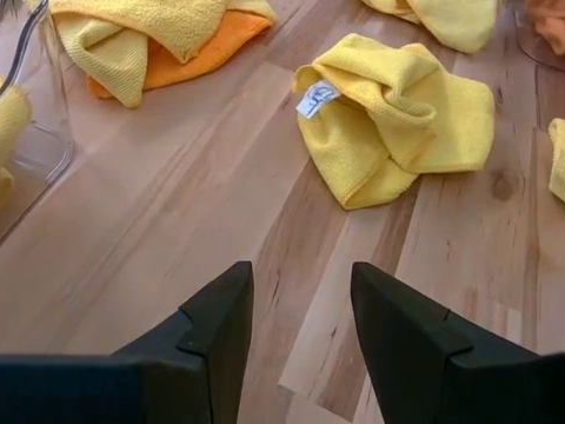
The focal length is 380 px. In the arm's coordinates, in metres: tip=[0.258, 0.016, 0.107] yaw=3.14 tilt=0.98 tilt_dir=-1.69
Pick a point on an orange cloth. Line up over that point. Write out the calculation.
Orange cloth: at (241, 25)
Spot straight below the gripper: (255, 378)
Gap right in the picture: about -0.024 m
Gap up in the picture: about 0.294 m
Picture right, in the arm's axes = (cos(yaw), sin(yaw)) = (cos(3.14), sin(3.14)) = (-1.000, 0.002)
Picture up, in the arm's axes = (-sin(yaw), cos(yaw)) = (-0.002, -1.000)
Move = gap right * picture right + gap up * picture up = -0.024 * (-1.000, 0.002) + 0.294 * (-0.002, -1.000) = (0.023, -0.294) m
New position = tip + move = (0.258, 0.016) + (0.023, -0.294) = (0.281, -0.278) m
Length of the move = sqrt(0.023^2 + (-0.294)^2) = 0.295 m
Lined up before the move (within 0.02 m)? 0.295 >= 0.02, so no
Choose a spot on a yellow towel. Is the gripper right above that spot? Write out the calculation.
Yellow towel: at (404, 127)
Spot straight below the gripper: (255, 378)
Gap right in the picture: about 0.096 m
Gap up in the picture: about 0.160 m
Picture right, in the arm's axes = (cos(yaw), sin(yaw)) = (cos(3.14), sin(3.14)) = (-1.000, 0.002)
Picture up, in the arm's axes = (-sin(yaw), cos(yaw)) = (-0.002, -1.000)
Move = gap right * picture right + gap up * picture up = 0.096 * (-1.000, 0.002) + 0.160 * (-0.002, -1.000) = (-0.096, -0.160) m
New position = tip + move = (0.258, 0.016) + (-0.096, -0.160) = (0.162, -0.144) m
Length of the move = sqrt((-0.096)^2 + (-0.160)^2) = 0.187 m
Lined up (within 0.02 m)? 0.187 >= 0.02, so no
